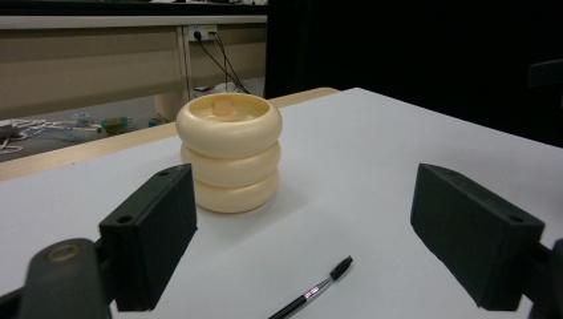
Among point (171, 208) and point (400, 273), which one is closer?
point (171, 208)

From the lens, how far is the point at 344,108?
0.585 metres

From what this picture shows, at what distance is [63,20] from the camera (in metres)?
1.154

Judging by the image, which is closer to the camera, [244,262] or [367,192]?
[244,262]

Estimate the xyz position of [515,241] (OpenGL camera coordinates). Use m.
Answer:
(0.053, -0.018, -0.065)

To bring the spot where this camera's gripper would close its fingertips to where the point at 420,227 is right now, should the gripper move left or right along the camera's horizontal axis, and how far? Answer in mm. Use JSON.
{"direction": "right", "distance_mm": 37}

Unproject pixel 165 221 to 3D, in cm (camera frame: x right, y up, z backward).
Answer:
(-3.1, -1.6, -7.6)

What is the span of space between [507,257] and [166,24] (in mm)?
1685

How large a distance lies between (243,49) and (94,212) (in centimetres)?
170.9

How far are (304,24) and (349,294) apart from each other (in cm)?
137.8

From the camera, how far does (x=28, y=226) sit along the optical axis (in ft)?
0.858

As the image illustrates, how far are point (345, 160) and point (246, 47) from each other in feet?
5.319

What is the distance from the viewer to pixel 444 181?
8.5 cm

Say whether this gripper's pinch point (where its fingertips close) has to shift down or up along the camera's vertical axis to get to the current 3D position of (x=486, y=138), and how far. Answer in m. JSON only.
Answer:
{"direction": "up", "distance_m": 0.043}

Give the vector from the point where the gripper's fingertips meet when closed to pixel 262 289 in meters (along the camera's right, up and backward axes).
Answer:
(-0.024, -0.093, -0.109)

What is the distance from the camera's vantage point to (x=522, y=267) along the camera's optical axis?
67mm

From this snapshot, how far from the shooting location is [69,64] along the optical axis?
50.45 inches

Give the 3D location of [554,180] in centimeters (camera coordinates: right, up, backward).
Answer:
(36.9, -2.8, -38.7)

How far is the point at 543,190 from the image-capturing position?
0.365 m

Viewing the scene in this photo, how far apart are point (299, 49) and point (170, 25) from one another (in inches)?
26.84

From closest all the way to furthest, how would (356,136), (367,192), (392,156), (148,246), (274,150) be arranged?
(148,246) < (274,150) < (367,192) < (392,156) < (356,136)

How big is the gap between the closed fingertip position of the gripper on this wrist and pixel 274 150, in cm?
17.6

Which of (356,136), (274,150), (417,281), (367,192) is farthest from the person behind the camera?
(356,136)

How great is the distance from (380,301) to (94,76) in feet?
5.197

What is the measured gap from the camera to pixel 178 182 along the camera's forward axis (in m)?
0.085

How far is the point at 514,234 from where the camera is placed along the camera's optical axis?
6.4cm
